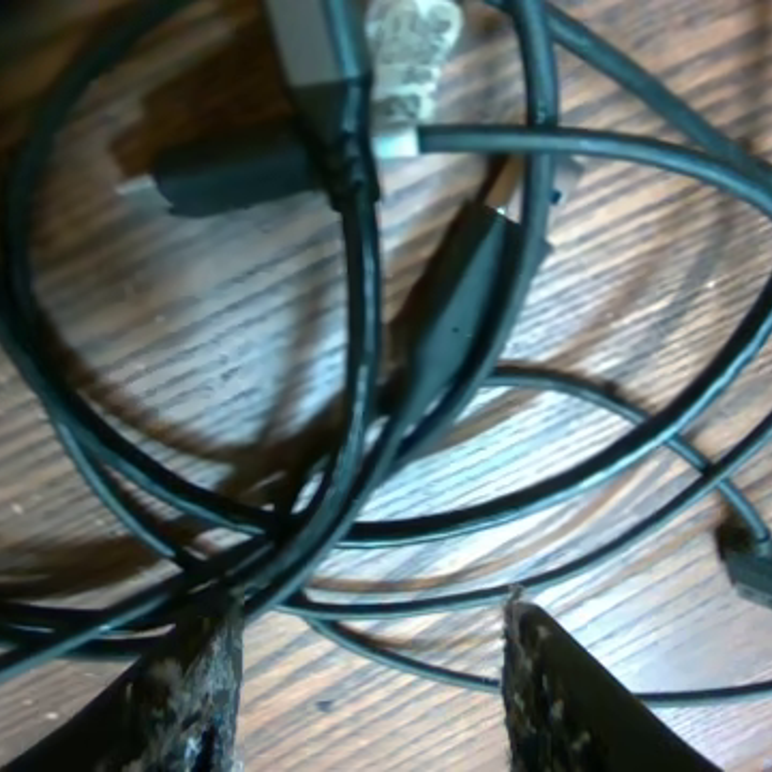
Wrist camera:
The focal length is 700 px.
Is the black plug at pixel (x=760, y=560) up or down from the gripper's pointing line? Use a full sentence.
For pointing at the black plug at pixel (x=760, y=560), the required vertical shift in the gripper's frame is down.

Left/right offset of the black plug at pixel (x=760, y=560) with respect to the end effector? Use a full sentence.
To be in line with the black plug at pixel (x=760, y=560), the fingertips should slide 91 millimetres to the right.

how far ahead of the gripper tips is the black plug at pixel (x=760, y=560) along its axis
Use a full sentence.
Moving straight along its axis, the tool tip reaches the level of the black plug at pixel (x=760, y=560) after 61 millimetres.

